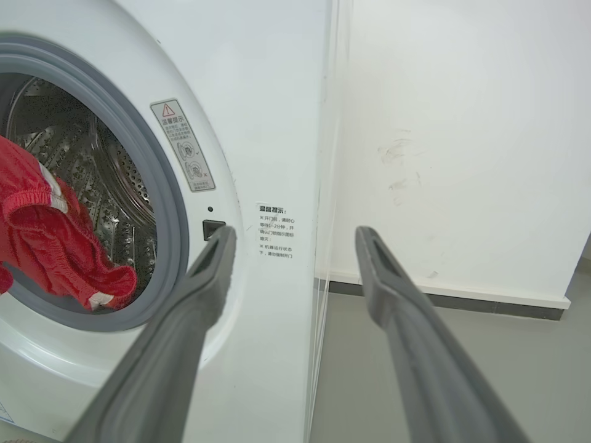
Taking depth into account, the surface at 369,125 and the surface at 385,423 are 26.8 in apart.
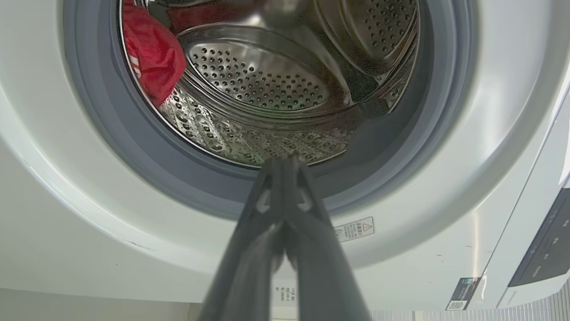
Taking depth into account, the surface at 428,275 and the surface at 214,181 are 10.6 in apart.
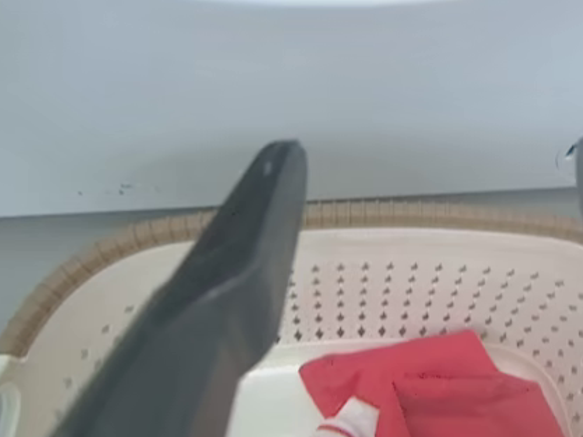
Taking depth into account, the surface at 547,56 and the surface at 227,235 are 10.1 in apart.
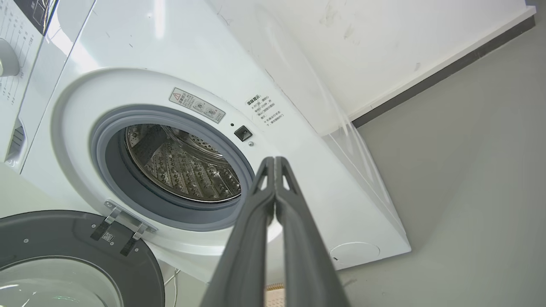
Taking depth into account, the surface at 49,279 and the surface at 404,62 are 46.3 in apart.
